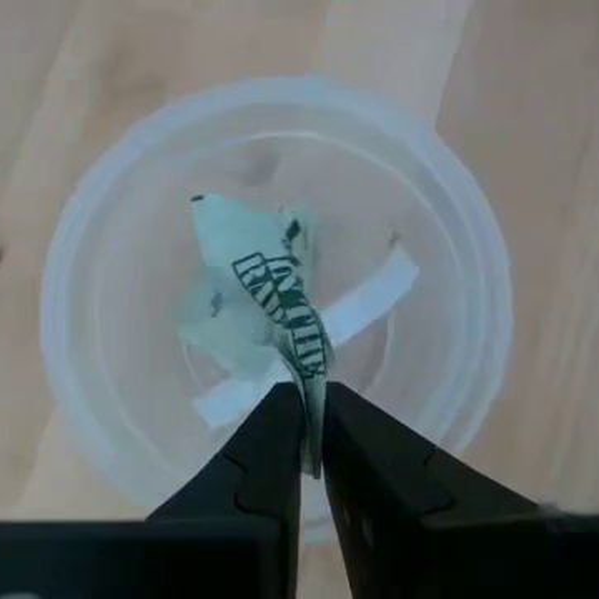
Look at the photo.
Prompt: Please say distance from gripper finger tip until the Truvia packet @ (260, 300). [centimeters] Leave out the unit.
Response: 2.2

